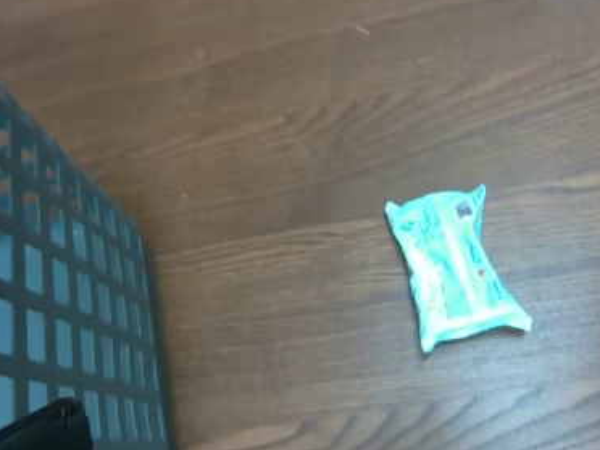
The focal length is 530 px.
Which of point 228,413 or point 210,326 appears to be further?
point 210,326

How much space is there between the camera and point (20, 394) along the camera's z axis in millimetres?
246

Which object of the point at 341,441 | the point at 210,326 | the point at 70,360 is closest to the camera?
the point at 70,360

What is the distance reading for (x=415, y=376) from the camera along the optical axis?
0.39 m

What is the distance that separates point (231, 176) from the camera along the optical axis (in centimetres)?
50.5

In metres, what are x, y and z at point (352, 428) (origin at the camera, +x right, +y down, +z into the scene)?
(0.040, 0.155, 0.393)

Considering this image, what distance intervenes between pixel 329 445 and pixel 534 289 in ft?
0.66

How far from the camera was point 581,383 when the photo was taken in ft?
1.18

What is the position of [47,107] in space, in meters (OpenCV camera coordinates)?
(-0.269, -0.126, 0.599)

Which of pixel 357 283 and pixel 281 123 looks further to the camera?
pixel 281 123

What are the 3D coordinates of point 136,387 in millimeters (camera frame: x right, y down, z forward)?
(-109, 110, 361)

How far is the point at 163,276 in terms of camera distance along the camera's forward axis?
1.590ft

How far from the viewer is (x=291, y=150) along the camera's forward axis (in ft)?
1.64

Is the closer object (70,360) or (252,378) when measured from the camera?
(70,360)

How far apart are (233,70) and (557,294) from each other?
380 mm

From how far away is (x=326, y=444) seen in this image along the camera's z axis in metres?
0.39

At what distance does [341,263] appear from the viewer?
1.459 ft

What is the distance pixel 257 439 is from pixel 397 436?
0.360 feet

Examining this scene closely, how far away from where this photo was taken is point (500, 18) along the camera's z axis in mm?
495

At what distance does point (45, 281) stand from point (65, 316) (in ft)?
0.07

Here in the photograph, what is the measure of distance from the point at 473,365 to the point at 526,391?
1.67 inches

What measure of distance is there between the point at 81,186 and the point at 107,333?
3.99 inches

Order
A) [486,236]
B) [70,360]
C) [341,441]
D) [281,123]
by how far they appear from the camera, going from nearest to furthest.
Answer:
[70,360], [341,441], [486,236], [281,123]
